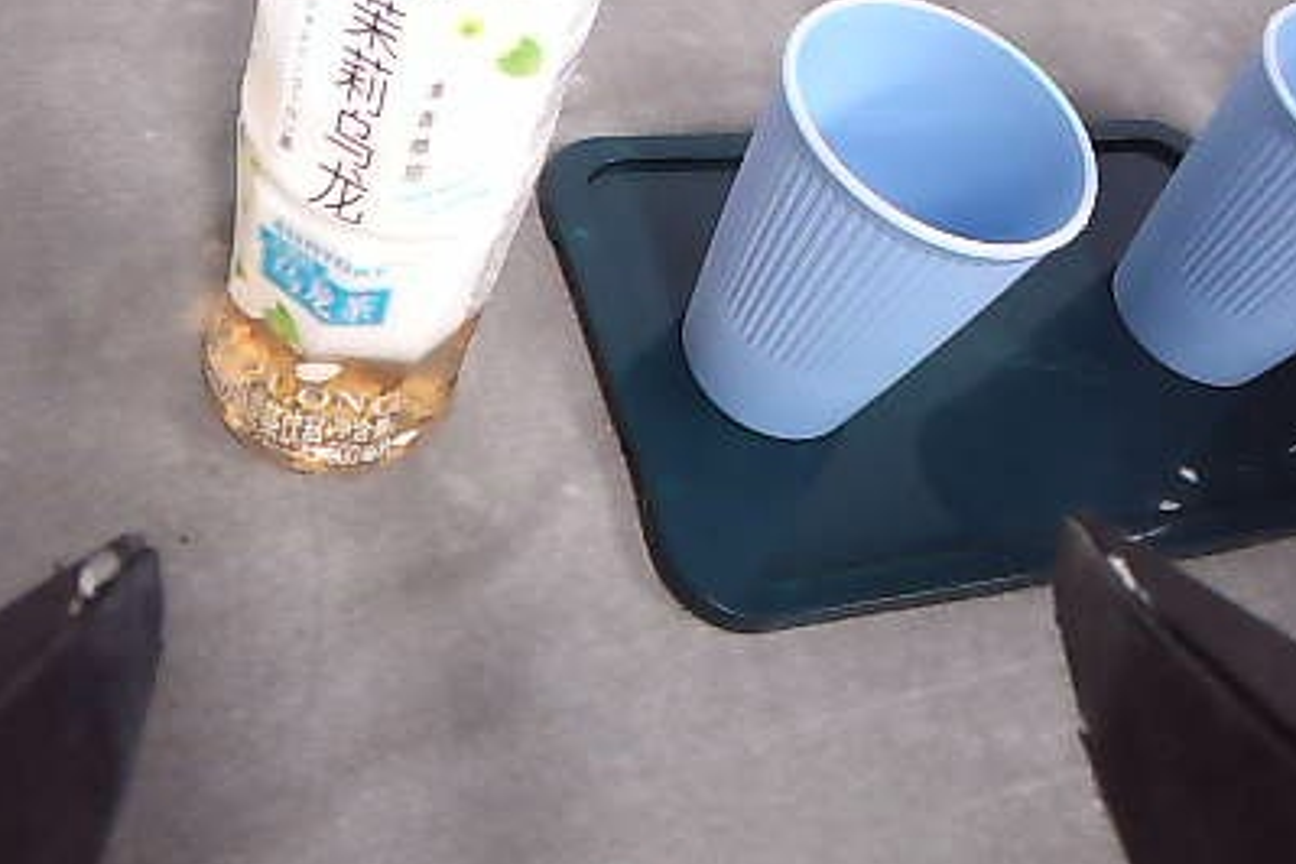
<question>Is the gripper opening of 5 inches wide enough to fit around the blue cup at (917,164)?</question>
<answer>Yes</answer>
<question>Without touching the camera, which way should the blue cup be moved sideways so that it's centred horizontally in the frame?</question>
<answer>Left</answer>
